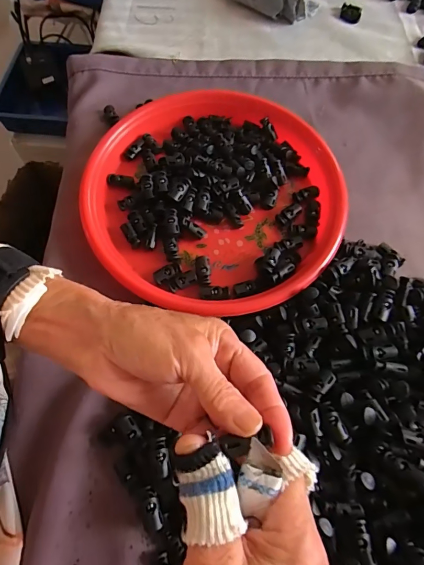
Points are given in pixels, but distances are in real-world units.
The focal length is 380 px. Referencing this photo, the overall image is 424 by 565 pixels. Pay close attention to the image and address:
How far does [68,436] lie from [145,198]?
220 millimetres

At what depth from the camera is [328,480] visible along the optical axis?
0.295m

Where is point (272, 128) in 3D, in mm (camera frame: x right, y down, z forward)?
(67, -174, 412)

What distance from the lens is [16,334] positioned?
238 millimetres

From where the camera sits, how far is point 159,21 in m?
0.498

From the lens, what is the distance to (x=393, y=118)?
427 mm

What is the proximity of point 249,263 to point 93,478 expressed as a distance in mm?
221

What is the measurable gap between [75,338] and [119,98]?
33.8 cm

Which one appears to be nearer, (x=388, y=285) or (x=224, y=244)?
(x=388, y=285)

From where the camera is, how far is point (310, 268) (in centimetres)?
34.5

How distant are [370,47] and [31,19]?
0.891 meters

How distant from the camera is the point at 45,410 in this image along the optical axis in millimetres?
318

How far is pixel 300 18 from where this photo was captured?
0.493m

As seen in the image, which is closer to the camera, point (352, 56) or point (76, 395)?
point (76, 395)

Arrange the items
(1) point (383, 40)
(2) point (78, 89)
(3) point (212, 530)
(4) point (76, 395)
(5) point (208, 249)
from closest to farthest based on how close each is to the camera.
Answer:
1. (3) point (212, 530)
2. (4) point (76, 395)
3. (5) point (208, 249)
4. (2) point (78, 89)
5. (1) point (383, 40)

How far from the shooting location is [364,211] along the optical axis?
15.60 inches

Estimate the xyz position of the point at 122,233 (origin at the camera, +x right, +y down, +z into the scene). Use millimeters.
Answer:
(-92, -50, 375)

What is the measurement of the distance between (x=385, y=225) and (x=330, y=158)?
89 millimetres

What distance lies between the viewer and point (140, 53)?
47.6 cm

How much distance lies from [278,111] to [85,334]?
31.7 cm

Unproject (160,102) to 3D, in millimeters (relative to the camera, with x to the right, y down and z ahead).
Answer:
(-58, -204, 405)

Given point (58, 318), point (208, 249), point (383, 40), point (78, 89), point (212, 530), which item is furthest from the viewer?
point (383, 40)

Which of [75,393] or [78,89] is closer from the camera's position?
[75,393]
